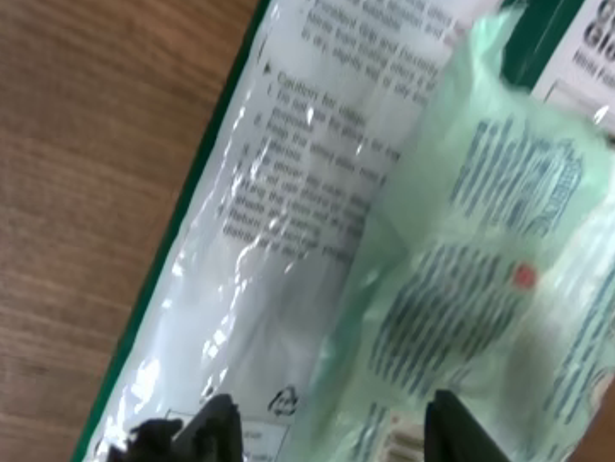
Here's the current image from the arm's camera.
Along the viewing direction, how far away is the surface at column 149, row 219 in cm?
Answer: From the lens, the surface at column 149, row 219 is about 13.7 cm away.
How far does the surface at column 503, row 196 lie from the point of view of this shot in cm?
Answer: From the look of it, the surface at column 503, row 196 is 10.8 cm from the camera.
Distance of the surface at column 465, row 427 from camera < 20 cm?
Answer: yes
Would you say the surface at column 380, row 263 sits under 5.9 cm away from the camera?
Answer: no
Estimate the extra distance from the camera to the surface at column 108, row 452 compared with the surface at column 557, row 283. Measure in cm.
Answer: Relative to the camera, the surface at column 108, row 452 is deeper than the surface at column 557, row 283 by 2.8 cm.
